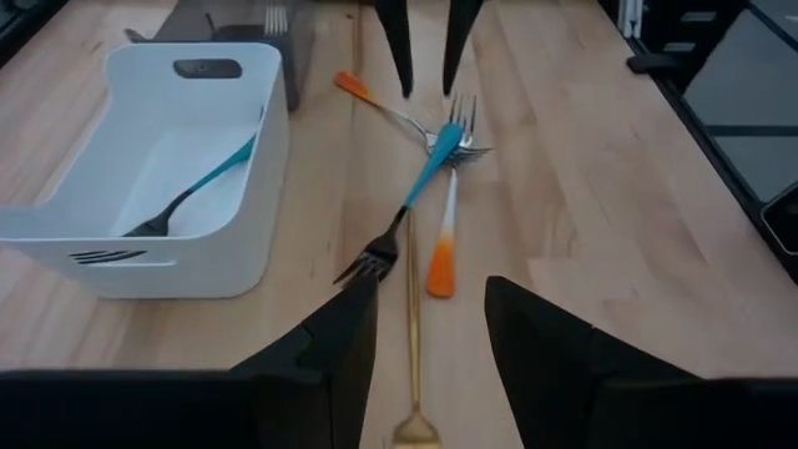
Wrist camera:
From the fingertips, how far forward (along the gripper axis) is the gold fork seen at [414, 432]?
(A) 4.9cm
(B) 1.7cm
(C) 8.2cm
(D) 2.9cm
C
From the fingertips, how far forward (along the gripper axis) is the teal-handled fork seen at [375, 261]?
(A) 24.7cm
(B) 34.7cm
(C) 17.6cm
C
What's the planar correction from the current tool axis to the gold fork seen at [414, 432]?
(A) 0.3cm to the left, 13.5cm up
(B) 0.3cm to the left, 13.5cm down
B
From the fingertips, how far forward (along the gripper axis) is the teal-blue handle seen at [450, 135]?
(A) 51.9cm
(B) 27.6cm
B
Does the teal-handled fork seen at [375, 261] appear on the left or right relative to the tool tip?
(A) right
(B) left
B
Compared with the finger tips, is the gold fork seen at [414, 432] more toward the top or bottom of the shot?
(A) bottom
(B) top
A
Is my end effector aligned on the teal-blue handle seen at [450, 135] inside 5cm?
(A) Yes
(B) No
A
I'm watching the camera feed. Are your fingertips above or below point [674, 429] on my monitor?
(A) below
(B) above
B
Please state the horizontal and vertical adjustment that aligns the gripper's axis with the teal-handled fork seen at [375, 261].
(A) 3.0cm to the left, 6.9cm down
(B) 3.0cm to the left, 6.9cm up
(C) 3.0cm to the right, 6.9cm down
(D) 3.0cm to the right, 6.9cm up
A
